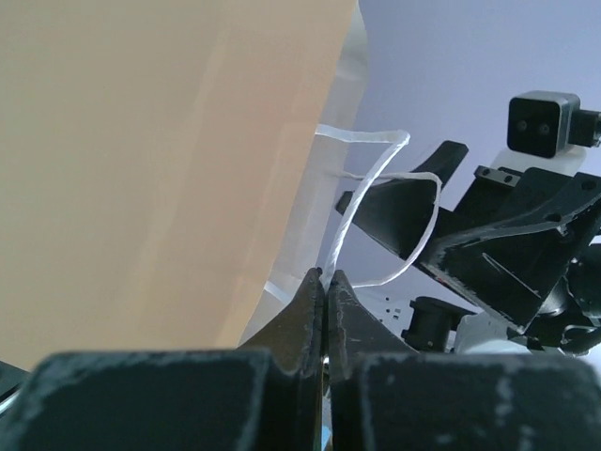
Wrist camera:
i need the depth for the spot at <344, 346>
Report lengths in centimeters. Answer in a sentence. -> The depth of the spot at <344, 346> is 8 centimeters.
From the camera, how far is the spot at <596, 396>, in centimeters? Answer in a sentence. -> In camera coordinates, the spot at <596, 396> has a depth of 3 centimeters.
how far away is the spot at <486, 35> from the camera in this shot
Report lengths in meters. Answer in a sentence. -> The z-distance from the camera to the spot at <486, 35> is 0.67 meters.
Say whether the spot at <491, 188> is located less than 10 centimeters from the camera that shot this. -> Nope
